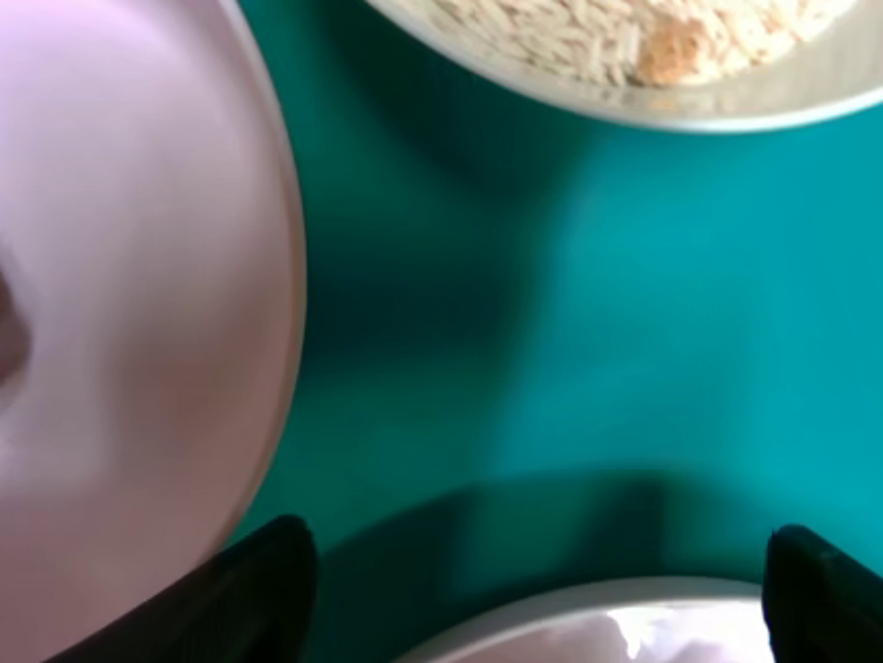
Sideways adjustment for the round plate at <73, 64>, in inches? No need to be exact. 3 inches to the left.
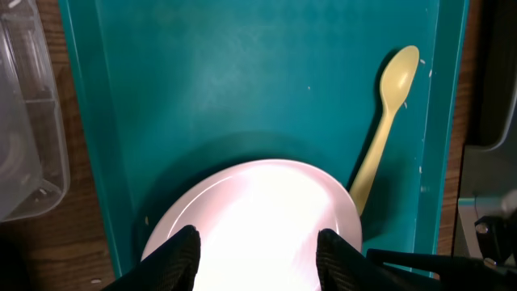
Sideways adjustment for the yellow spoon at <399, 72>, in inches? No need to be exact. 5 inches to the right.
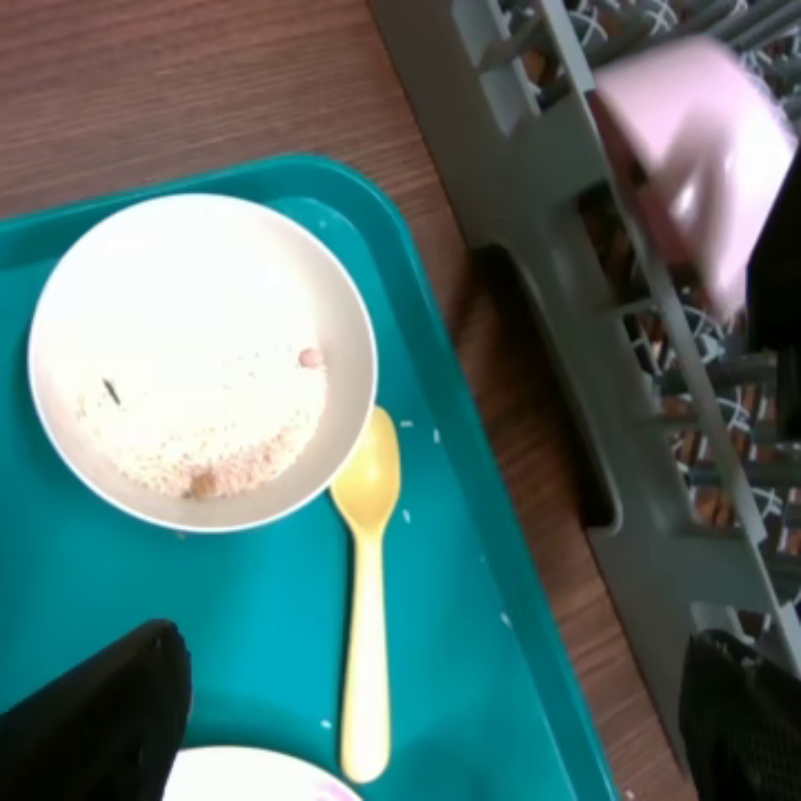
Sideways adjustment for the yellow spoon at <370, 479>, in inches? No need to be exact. 1 inch to the left.
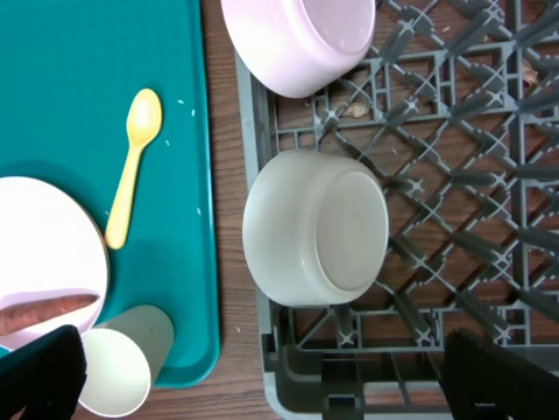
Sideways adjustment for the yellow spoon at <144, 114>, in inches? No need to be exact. 4 inches to the left.
